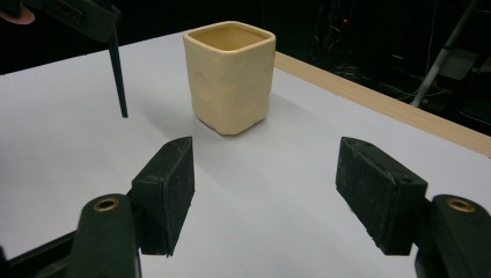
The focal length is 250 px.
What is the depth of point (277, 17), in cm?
150.4
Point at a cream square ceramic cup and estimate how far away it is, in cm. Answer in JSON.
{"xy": [229, 59], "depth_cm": 24.0}
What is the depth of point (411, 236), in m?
0.071
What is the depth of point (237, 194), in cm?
24.9
